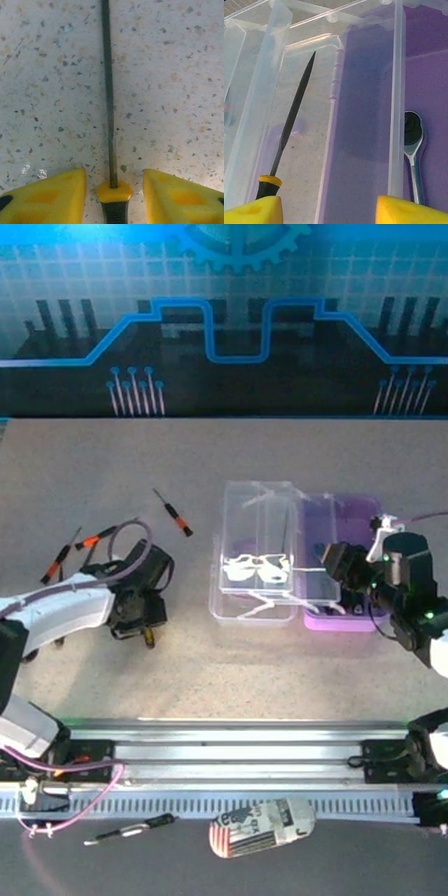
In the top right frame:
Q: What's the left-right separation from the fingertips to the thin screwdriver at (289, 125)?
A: 3.0 centimeters to the left, roughly.
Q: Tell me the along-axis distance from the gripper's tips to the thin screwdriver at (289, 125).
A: 11.6 centimeters or so.
